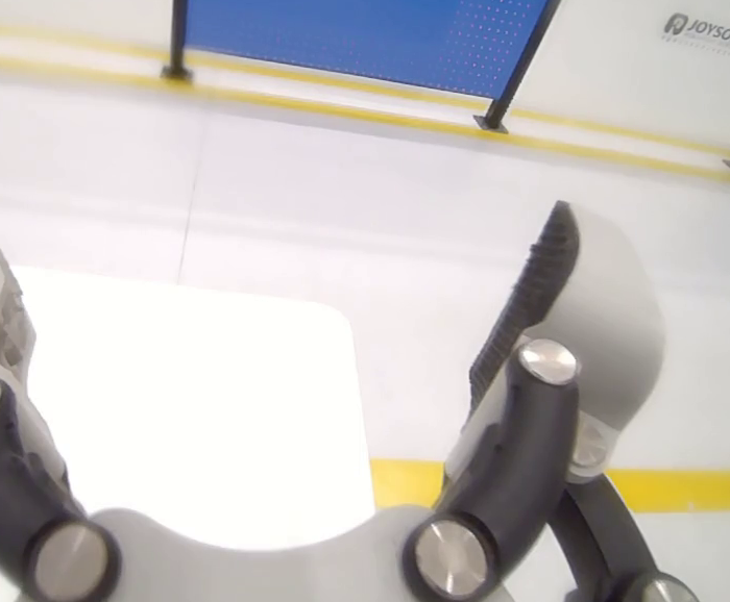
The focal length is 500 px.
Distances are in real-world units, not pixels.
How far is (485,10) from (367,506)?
6.994 feet

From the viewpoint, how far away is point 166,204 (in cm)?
140.7

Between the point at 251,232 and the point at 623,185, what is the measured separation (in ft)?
5.33

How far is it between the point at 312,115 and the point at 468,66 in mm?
757

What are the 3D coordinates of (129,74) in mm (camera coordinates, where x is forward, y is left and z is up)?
(1789, 940, 899)

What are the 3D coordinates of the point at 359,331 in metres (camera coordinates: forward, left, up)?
(1.313, 0.023, -0.079)

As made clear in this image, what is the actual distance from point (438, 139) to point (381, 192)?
509 mm

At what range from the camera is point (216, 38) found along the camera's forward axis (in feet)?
6.14

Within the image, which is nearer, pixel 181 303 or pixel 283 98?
pixel 181 303

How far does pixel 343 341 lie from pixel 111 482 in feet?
0.76

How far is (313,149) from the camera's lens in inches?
70.45

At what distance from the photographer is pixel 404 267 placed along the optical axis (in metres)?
1.52

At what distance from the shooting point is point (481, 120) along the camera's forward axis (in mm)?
2329

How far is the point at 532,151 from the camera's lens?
7.199 ft

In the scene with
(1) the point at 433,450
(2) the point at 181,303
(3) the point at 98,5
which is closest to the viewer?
(2) the point at 181,303

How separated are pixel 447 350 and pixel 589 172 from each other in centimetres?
131.2

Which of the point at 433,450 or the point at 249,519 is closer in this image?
the point at 249,519

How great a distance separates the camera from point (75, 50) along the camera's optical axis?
1.78m

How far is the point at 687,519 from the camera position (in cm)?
122.6

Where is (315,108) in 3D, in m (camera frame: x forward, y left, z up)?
(1.969, 0.201, 0.777)

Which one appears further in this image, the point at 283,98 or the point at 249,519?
the point at 283,98

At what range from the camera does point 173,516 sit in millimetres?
342

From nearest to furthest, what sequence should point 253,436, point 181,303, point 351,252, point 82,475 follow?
1. point 82,475
2. point 253,436
3. point 181,303
4. point 351,252
